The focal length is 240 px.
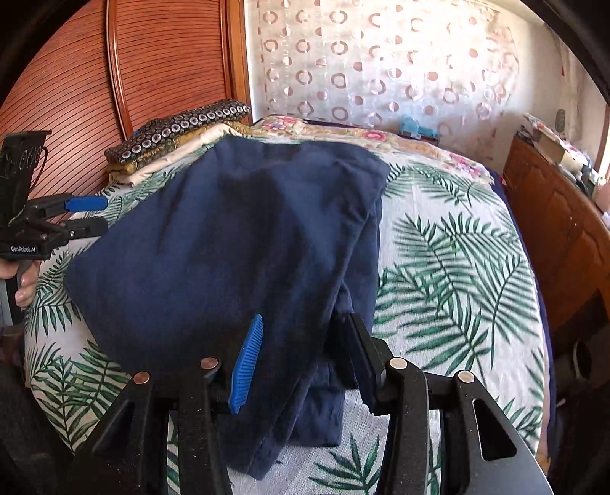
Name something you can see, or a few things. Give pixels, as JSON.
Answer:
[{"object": "wooden headboard", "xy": [75, 95]}]

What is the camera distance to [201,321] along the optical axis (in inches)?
5.92

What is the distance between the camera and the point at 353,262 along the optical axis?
0.179 meters

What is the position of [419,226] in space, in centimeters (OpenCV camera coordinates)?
(11.6, -3.4, 22.0)

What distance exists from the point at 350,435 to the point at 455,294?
138mm

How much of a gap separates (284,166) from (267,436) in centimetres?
26.6

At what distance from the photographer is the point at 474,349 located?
0.137 meters

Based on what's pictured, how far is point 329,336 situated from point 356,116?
204.0 cm

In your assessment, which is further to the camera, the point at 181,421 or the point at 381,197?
the point at 381,197

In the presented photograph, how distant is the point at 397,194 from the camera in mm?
256

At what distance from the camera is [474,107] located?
1.155m

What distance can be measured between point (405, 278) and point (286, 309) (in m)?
0.100

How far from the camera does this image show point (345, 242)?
189 mm

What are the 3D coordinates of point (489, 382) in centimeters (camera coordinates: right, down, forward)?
(13.9, 9.1, 11.9)

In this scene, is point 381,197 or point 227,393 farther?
point 381,197

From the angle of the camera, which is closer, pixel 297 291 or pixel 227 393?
pixel 227 393

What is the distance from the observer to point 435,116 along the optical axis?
139.4 centimetres

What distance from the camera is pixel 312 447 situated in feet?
0.341
